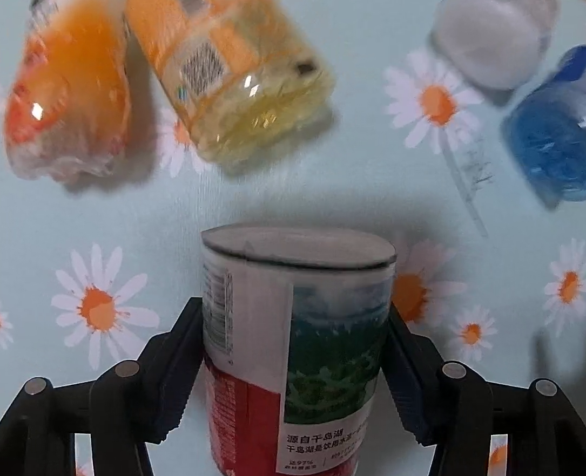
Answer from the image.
Operator: What's the distance to pixel [426, 334] from the camera position, in cm? Just the number.
Robot: 15.9
Operator: Which has the larger distance to the camera, pixel [53, 274] or pixel [255, 441]?
Robot: pixel [53, 274]
Operator: From this vantage point, how far off is pixel [244, 246], in cm? Just the number.
Robot: 8.5
Operator: What's the depth of pixel [371, 307] in this frame, in cm? Just the number.
Robot: 8.2
Operator: How far is pixel [371, 307] from pixel [53, 274], in cm? Just the number.
Robot: 15.9
Operator: which one closer to camera, pixel [282, 154] or pixel [263, 428]?
Robot: pixel [263, 428]
